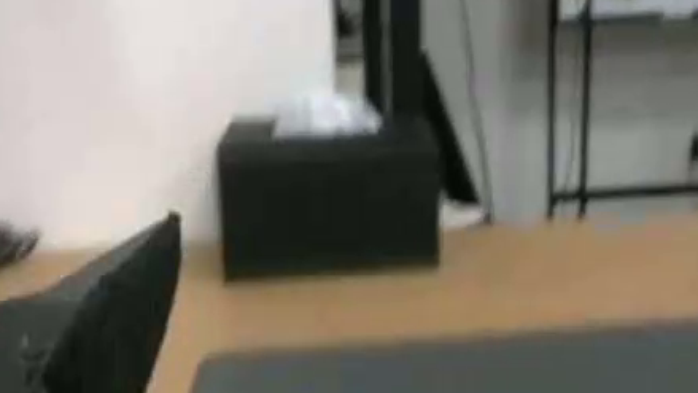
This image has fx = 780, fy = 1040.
- How long is the black tissue box at its longest point?
- It's 0.195 m long.
- So how far away from us is the black tissue box in this picture?
- It's 0.693 m away.
